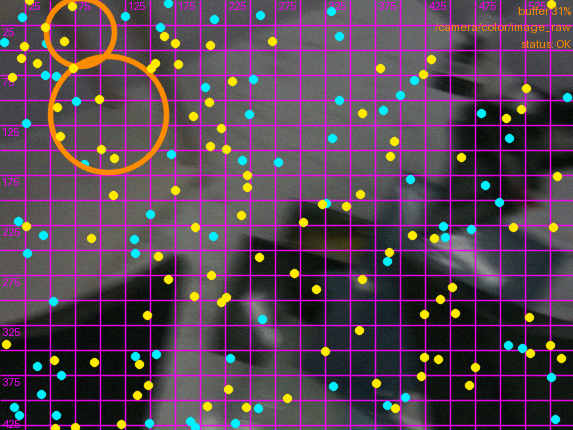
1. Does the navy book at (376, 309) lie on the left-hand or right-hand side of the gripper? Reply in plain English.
Relative to the gripper, the navy book at (376, 309) is on the right.
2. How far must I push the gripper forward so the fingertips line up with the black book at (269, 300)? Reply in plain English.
Moving straight along its axis, the tool tip reaches the level of the black book at (269, 300) after 117 mm.
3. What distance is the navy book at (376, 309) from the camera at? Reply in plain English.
The distance from the camera to the navy book at (376, 309) comes out to 322 mm.
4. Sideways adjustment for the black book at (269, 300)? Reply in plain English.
The lateral move that lines the hand up with the black book at (269, 300) is 26 mm to the left.
